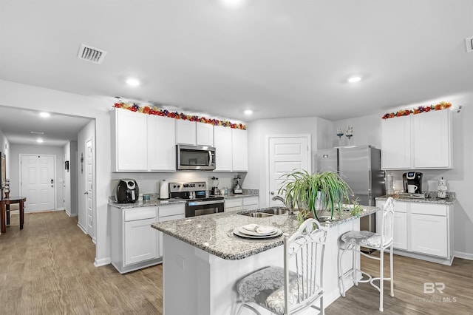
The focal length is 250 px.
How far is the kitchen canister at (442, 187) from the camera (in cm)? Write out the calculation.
Edges: (442, 176), (442, 198)
True size ≈ 33.3 cm
Size in pixels = 198 - 176 = 22 px
Depth = focal length * true size / size in pixels = 250 * 33.3 / 22 = 378.4 cm
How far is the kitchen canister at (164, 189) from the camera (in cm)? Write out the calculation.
Edges: (163, 179), (163, 199)
True size ≈ 32.4 cm
Size in pixels = 199 - 179 = 20 px
Depth = focal length * true size / size in pixels = 250 * 32.4 / 20 = 405.0 cm
